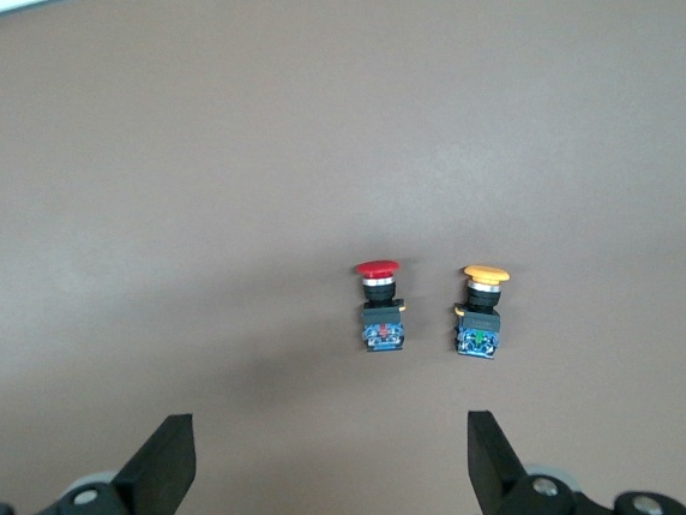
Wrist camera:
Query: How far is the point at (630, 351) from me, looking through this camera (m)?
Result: 0.416
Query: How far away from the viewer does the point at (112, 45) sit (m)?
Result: 0.439
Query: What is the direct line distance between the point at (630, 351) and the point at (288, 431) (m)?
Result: 0.330
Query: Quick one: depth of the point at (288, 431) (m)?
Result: 0.453
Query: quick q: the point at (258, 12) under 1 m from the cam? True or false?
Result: True.
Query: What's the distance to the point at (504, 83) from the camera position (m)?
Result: 0.407
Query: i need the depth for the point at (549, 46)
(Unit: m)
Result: 0.400
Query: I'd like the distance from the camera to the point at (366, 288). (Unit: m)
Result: 0.413
